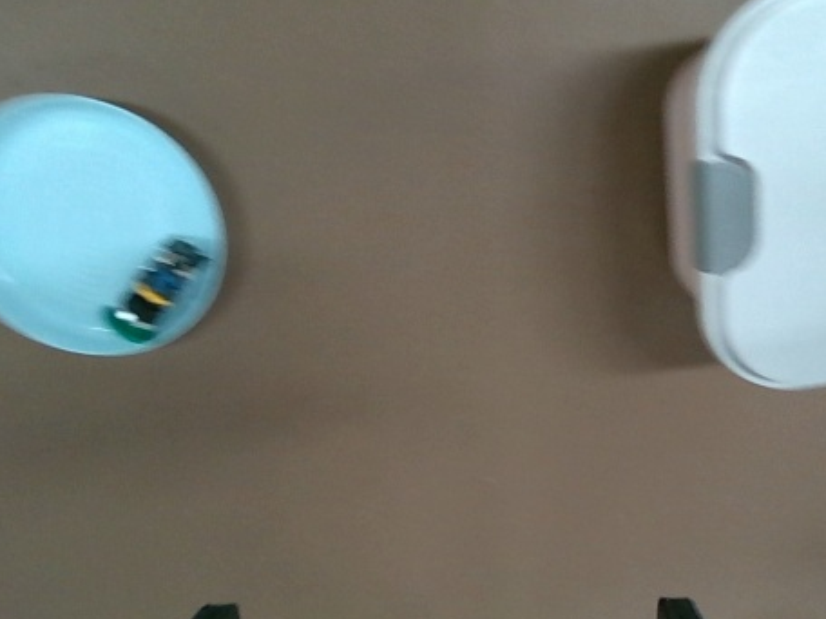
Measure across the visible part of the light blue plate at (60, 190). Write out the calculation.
Actual size ~ 18.4 cm
Opposite edges: (80, 96), (80, 352)
Apparent size = 352 - 96 = 256 px
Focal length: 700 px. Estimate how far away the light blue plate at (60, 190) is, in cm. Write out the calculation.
Distance = focal length * actual size / apparent size = 700 * 18.4 / 256 = 50.3 cm
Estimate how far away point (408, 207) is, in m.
0.530
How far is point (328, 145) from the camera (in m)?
0.509
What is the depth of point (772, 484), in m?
0.642
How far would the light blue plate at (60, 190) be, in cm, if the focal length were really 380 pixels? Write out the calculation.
Distance = focal length * actual size / apparent size = 380 * 18.4 / 256 = 27.3 cm
